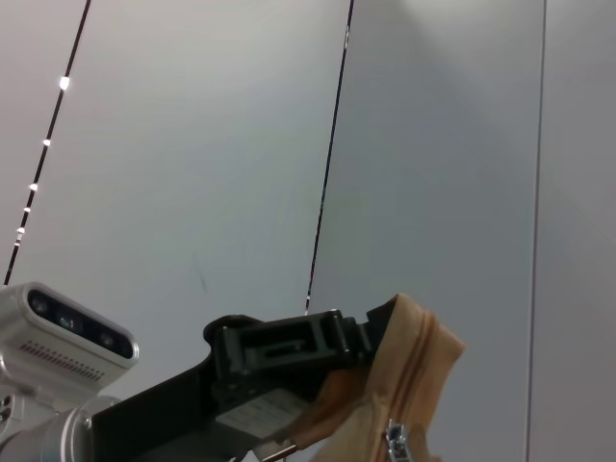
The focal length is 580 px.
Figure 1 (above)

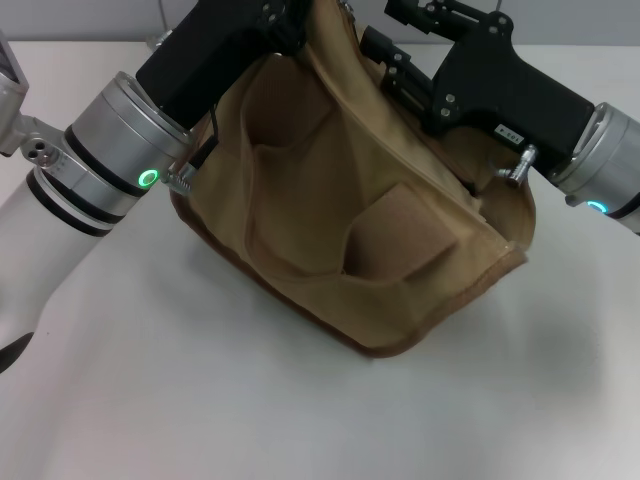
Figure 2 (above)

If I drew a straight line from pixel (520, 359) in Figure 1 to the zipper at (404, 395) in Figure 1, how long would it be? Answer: 15.6 inches
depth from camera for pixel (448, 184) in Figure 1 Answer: 27.6 inches
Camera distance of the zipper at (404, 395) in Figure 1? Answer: 7.5 inches
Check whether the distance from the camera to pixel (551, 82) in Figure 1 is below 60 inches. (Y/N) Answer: Y
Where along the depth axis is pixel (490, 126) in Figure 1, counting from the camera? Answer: 26.3 inches
